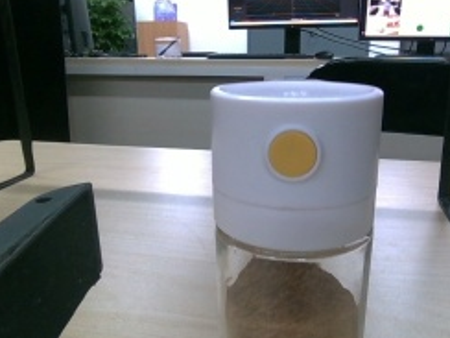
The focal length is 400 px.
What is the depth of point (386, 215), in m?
0.363
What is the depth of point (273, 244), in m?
0.129
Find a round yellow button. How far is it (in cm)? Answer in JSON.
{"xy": [294, 152], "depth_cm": 11.7}
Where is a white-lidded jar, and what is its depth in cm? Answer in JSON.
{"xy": [296, 128], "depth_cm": 11.5}
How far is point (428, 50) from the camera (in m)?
1.739
